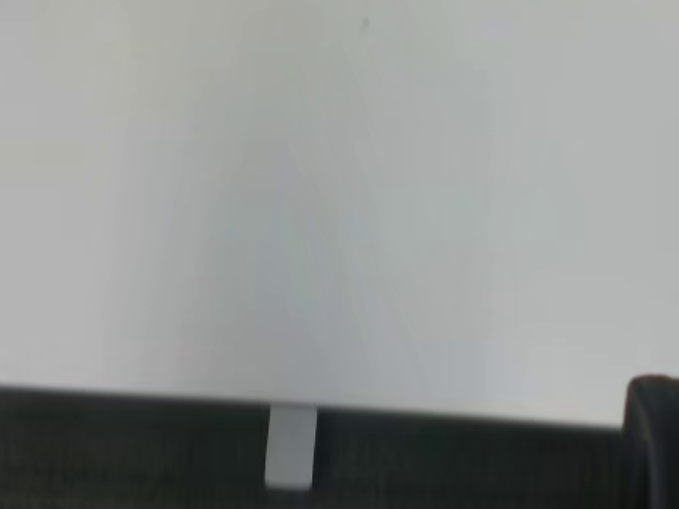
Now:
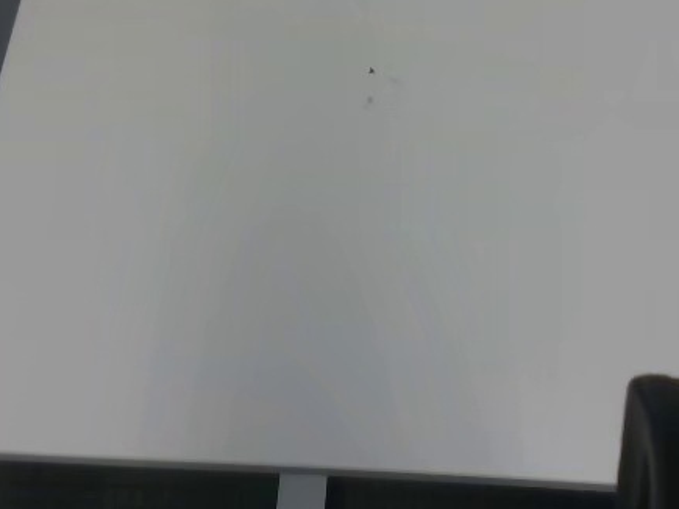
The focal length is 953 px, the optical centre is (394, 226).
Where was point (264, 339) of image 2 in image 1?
[258, 273]
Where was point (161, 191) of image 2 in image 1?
[151, 119]
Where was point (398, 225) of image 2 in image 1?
[392, 157]
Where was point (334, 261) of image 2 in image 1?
[328, 194]
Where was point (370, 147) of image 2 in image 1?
[364, 73]
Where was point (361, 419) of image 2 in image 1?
[354, 353]
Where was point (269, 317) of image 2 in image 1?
[262, 251]
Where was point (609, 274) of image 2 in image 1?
[603, 208]
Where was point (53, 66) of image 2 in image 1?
out of view
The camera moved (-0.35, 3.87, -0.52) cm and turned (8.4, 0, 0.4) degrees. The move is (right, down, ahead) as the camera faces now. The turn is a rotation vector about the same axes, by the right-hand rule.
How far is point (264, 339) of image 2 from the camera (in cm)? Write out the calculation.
Same point in image 1: (258, 273)
Lens distortion: small
Corrected for the turn = (258, 273) rotated by (-8.4, 0, -0.4) degrees = (256, 416)
Shift in y = 416 − 339 = 77 px
Pixels from centre = 416 − 226 = 190 px
Depth = (focal length × move down − pixels from centre × move ahead) / shift = (953 × 3.87 − 190 × (-0.52)) / 77 = (3688.11 − (-98.8)) / 77 = 3786.91 / 77 = 49.2 cm
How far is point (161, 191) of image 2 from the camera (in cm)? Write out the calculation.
Same point in image 1: (151, 119)
Lens distortion: small
Corrected for the turn = (151, 119) rotated by (-8.4, 0, -0.4) degrees = (152, 261)
Shift in y = 261 − 191 = 70 px
Pixels from centre = 261 − 226 = 35 px
Depth = (focal length × move down − pixels from centre × move ahead) / shift = (953 × 3.87 − 35 × (-0.52)) / 70 = (3688.11 − (-18.2)) / 70 = 3706.31 / 70 = 52.9 cm
